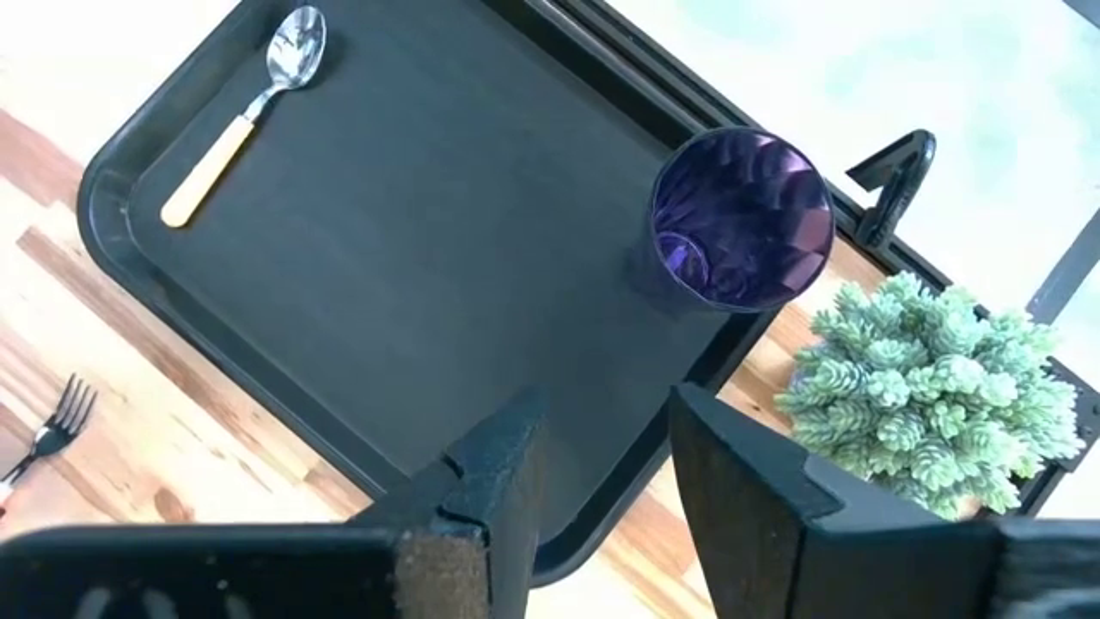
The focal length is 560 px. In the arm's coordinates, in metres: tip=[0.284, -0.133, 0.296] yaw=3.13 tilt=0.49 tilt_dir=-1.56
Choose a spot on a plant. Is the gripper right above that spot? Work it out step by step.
Plant: pixel (925, 401)
Where the gripper would land: (581, 387)
Error right in the image ≈ 0.180 m
Error up in the image ≈ -0.006 m
Image right, in the arm's axes = (cos(yaw), sin(yaw)) = (cos(3.13), sin(3.13)) = (-1.000, 0.012)
Image up, in the arm's axes = (-sin(yaw), cos(yaw)) = (-0.012, -1.000)
Move = error right * image right + error up * image up = 0.180 * (-1.000, 0.012) + (-0.006) * (-0.012, -1.000) = (-0.180, 0.008) m
Goal = tip + move = (0.284, -0.133) + (-0.180, 0.008) = (0.104, -0.125) m
Distance to move = sqrt((-0.180)^2 + 0.008^2) = 0.180 m
Lined up (within 0.02 m)? 0.180 >= 0.02, so no
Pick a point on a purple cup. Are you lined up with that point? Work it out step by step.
Purple cup: pixel (731, 255)
Where the gripper would land: (581, 387)
Error right in the image ≈ 0.103 m
Error up in the image ≈ 0.091 m
Image right, in the arm's axes = (cos(yaw), sin(yaw)) = (cos(3.13), sin(3.13)) = (-1.000, 0.012)
Image up, in the arm's axes = (-sin(yaw), cos(yaw)) = (-0.012, -1.000)
Move = error right * image right + error up * image up = 0.103 * (-1.000, 0.012) + 0.091 * (-0.012, -1.000) = (-0.104, -0.090) m
Goal = tip + move = (0.284, -0.133) + (-0.104, -0.090) = (0.180, -0.223) m
Distance to move = sqrt((-0.104)^2 + (-0.090)^2) = 0.138 m
Lined up (within 0.02 m)? 0.138 >= 0.02, so no
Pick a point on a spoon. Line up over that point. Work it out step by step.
Spoon: pixel (296, 49)
Where the gripper would land: (581, 387)
Error right in the image ≈ -0.218 m
Error up in the image ≈ 0.257 m
Image right, in the arm's axes = (cos(yaw), sin(yaw)) = (cos(3.13), sin(3.13)) = (-1.000, 0.012)
Image up, in the arm's axes = (-sin(yaw), cos(yaw)) = (-0.012, -1.000)
Move = error right * image right + error up * image up = -0.218 * (-1.000, 0.012) + 0.257 * (-0.012, -1.000) = (0.215, -0.260) m
Goal = tip + move = (0.284, -0.133) + (0.215, -0.260) = (0.499, -0.393) m
Distance to move = sqrt(0.215^2 + (-0.260)^2) = 0.337 m
Lined up before the move (within 0.02 m)? 0.337 >= 0.02, so no
